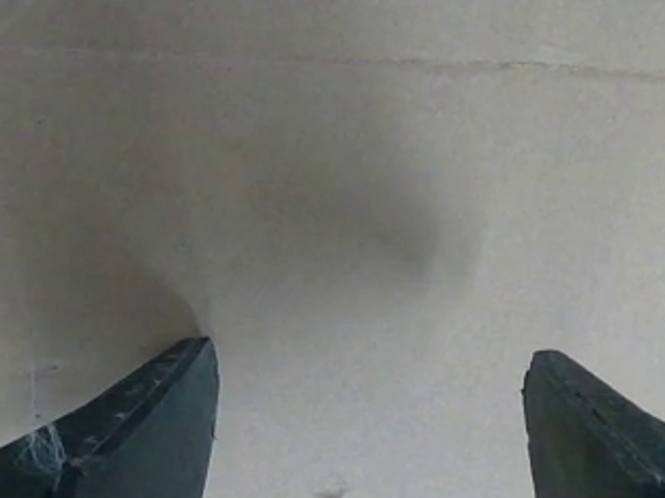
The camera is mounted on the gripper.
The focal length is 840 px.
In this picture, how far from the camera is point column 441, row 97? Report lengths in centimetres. 14.9 cm
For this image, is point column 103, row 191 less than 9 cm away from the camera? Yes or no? no
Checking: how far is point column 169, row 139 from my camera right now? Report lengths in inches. 5.2 in
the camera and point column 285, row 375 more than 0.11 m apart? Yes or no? yes
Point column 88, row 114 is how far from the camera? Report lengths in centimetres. 12.6 cm
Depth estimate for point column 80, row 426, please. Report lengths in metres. 0.103 m
